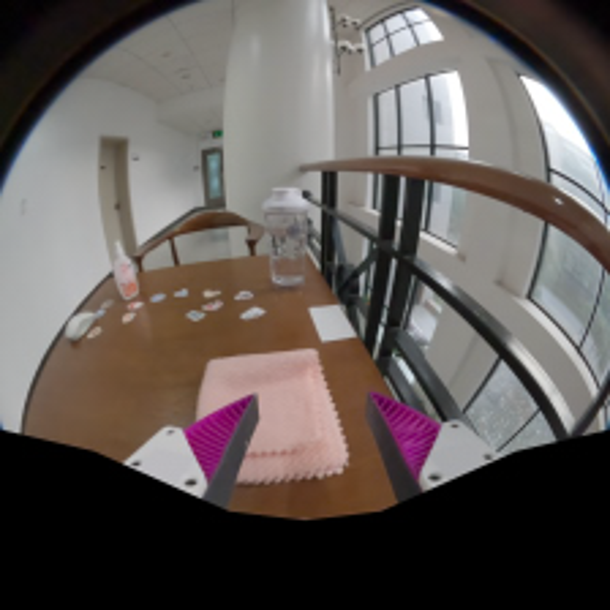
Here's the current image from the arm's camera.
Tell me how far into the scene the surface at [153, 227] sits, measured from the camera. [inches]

approximately 148.0 in

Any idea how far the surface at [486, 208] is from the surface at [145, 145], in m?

approximately 5.540 m

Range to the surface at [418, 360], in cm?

approximately 46.9 cm

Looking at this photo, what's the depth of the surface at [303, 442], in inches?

approximately 8.2 in

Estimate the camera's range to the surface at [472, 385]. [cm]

approximately 227.2 cm

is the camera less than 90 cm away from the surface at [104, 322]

yes

